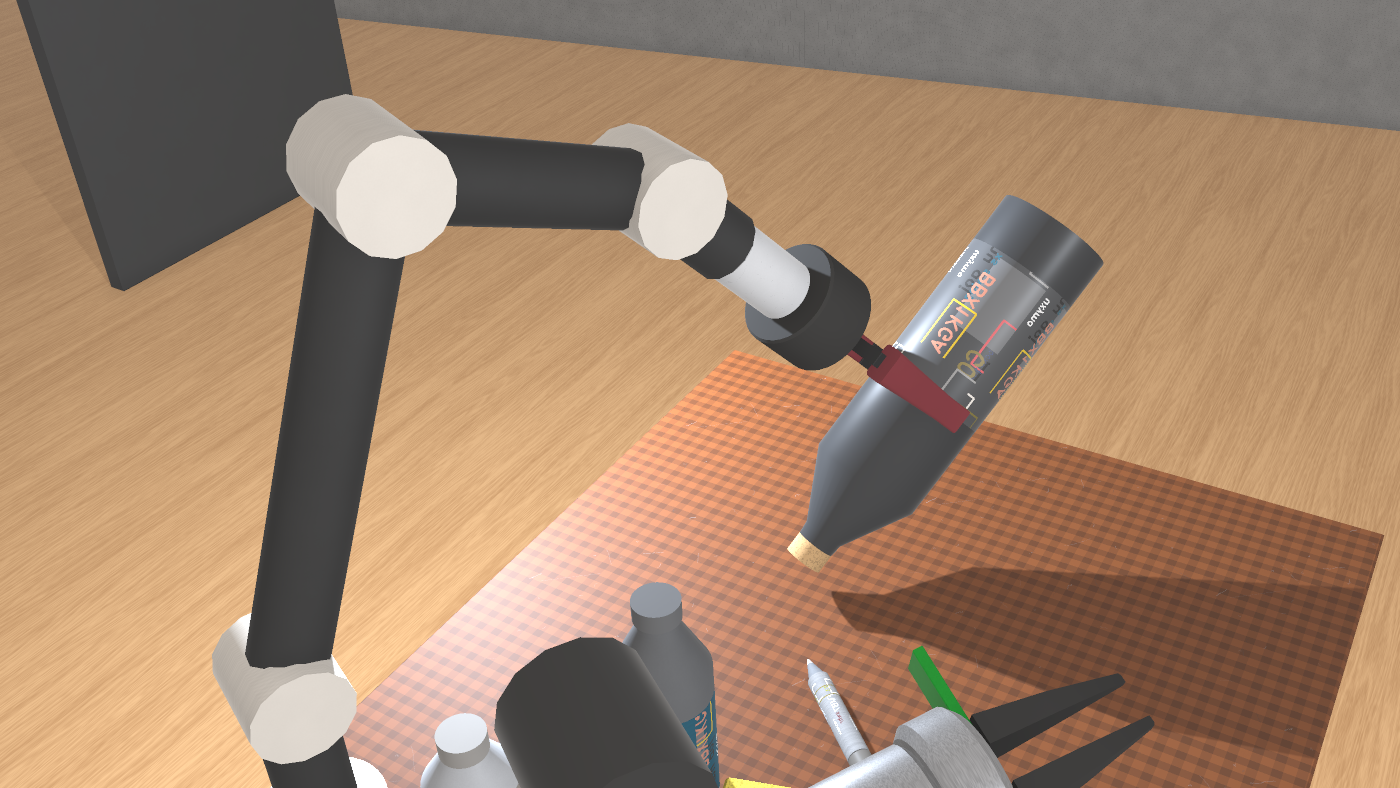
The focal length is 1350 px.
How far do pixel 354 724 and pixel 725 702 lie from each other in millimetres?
262

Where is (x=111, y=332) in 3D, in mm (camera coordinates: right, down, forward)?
(-1231, -129, 2814)

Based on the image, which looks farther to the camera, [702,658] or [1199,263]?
[1199,263]

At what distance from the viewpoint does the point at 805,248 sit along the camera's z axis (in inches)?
35.69

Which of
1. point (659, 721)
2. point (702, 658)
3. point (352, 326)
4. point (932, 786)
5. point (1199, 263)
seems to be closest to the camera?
point (659, 721)

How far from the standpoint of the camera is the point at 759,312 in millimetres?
910

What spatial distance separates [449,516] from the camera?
88.79 inches

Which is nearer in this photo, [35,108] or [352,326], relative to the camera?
[352,326]

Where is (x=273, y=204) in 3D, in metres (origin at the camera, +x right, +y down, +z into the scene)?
(-1.033, -0.459, 3.258)

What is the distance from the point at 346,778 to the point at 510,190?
0.381m

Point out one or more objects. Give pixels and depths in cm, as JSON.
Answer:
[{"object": "marker", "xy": [837, 715], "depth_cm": 91.4}]

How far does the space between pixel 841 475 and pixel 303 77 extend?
2.616 metres

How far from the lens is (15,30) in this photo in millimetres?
4511

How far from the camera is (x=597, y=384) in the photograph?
256.8cm

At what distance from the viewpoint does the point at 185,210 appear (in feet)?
9.974

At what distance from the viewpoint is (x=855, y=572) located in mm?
1055

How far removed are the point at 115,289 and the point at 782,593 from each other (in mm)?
2389

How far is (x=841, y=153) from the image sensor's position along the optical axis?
3.393 meters
